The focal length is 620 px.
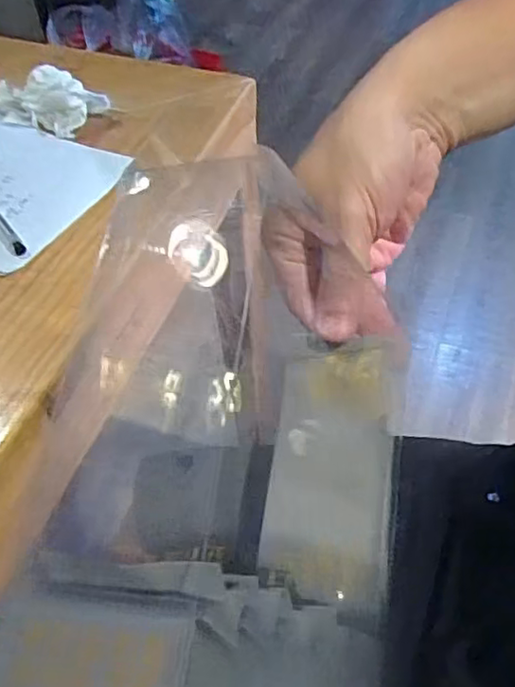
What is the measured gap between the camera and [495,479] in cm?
42.7

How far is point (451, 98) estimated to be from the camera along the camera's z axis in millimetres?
317

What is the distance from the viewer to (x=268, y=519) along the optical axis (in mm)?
274

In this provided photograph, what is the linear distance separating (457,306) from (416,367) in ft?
0.68

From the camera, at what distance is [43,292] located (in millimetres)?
420

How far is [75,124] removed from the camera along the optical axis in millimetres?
536

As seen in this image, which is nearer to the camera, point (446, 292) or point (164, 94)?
point (164, 94)

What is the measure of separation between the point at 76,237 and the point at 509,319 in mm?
1130

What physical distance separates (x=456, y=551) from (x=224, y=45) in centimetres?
222.0

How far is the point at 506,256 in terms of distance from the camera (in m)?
1.46

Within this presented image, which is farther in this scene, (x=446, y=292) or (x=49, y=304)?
(x=446, y=292)

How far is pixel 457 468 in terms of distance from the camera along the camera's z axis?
17.26 inches

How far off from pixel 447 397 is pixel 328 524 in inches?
39.68

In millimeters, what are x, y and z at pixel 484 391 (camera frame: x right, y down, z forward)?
(447, 96, 1225)

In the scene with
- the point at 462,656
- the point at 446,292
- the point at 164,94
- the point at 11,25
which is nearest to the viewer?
the point at 462,656

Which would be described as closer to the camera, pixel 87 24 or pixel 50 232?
pixel 50 232

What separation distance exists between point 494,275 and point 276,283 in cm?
122.4

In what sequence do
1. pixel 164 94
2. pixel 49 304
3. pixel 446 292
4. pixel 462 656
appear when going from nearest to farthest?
pixel 462 656 < pixel 49 304 < pixel 164 94 < pixel 446 292

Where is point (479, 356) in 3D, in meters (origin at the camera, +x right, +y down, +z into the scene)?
(0.462, 0.028, 1.295)

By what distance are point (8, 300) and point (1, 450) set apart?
0.368 feet

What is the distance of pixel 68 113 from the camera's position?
21.06 inches

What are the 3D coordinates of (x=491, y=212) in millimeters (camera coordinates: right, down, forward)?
(576, -320, 1540)

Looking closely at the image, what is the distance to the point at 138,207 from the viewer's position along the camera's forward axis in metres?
0.47
